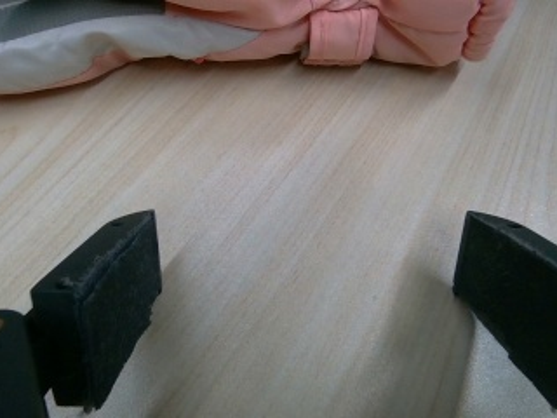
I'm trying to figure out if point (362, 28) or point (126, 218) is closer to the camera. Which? point (126, 218)
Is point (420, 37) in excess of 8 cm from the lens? yes
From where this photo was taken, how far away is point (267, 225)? approx. 11.3 cm
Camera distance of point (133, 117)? approx. 13.2 cm
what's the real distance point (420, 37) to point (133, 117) approx. 10.1 cm
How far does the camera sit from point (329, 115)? approx. 13.3 cm
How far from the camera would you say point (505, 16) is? approx. 11.6 cm
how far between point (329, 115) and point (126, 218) approx. 8.0 cm
